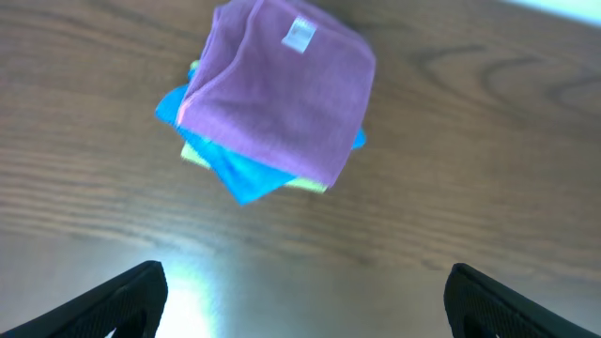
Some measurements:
[request] to get to the lilac cloth seen at 276,99, which way does the gripper go and how far on each axis
(Unit: mm) Tell me briefly.
[reply] 22 mm left, 12 mm up and 183 mm forward, gripper frame.
[request] Hey, is the hand aimed at the small white tag to within about 35 mm? True or false?
[reply] false
[request] left/right distance from the fingertips to the blue cloth seen at 251,178
(Unit: mm) Tell me briefly.
[reply] Something like 46 mm left.
